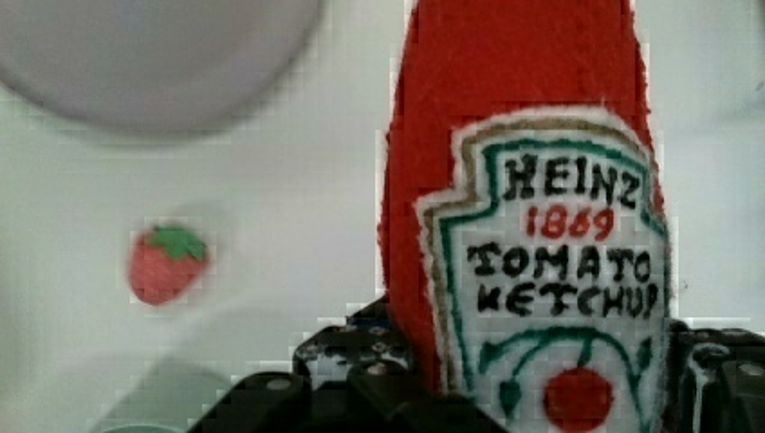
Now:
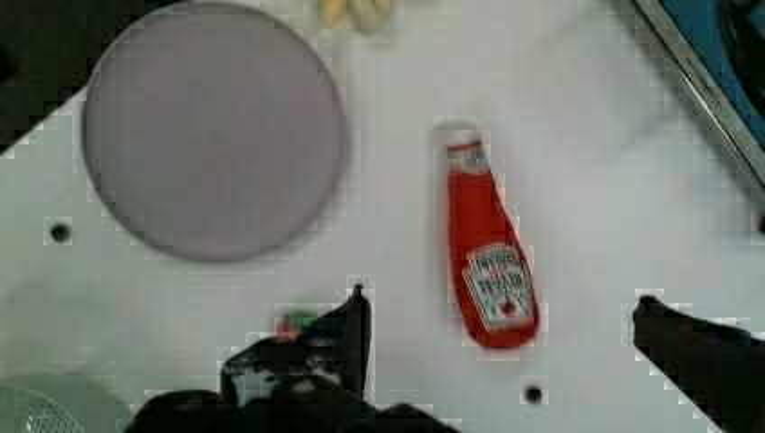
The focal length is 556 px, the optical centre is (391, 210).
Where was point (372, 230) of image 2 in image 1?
hidden
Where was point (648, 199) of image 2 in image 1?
out of view
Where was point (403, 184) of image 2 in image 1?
hidden
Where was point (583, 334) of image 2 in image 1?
out of view
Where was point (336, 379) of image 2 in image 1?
on the gripper
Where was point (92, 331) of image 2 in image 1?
out of view
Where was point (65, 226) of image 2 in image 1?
out of view
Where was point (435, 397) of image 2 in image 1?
out of view
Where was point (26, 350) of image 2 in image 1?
out of view
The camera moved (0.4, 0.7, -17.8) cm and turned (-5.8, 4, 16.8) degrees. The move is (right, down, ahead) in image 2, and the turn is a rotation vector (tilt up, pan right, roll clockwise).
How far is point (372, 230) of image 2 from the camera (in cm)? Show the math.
Match in image 1: hidden, so can't triangulate
Depth by eye ≈ 51.0 cm
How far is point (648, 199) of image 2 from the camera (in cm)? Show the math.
Match in image 1: out of view, so can't triangulate
Depth by eye ≈ 52.2 cm
